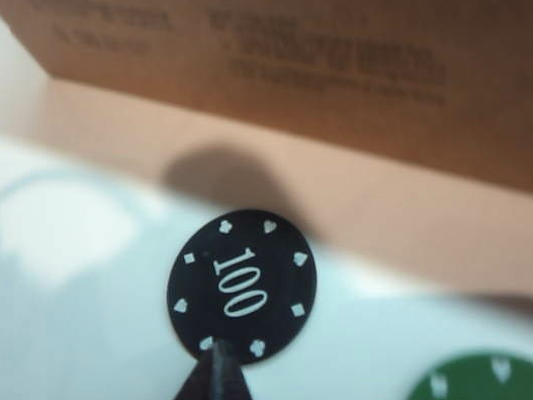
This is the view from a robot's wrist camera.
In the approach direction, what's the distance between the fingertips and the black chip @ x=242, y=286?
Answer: 2 cm
